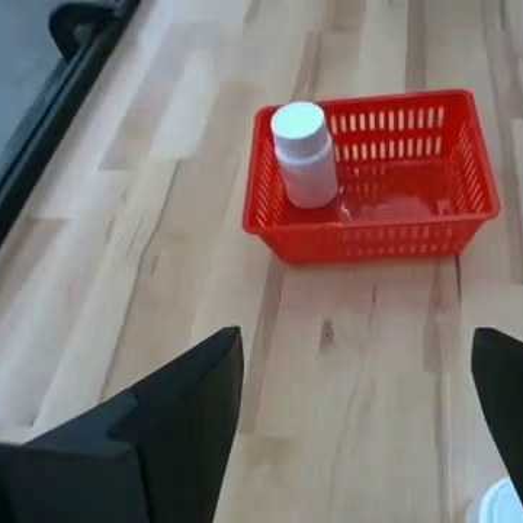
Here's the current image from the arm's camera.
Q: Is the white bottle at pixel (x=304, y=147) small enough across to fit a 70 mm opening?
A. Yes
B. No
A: A
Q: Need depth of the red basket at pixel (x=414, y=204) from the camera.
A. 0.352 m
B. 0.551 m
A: A
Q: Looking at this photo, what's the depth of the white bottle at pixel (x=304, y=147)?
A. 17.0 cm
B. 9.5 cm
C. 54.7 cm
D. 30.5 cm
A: D
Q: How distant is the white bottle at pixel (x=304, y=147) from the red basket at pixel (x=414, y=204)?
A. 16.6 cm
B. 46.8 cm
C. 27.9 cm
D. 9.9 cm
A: D
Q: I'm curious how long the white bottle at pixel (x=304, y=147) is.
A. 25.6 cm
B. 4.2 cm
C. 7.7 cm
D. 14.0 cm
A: C
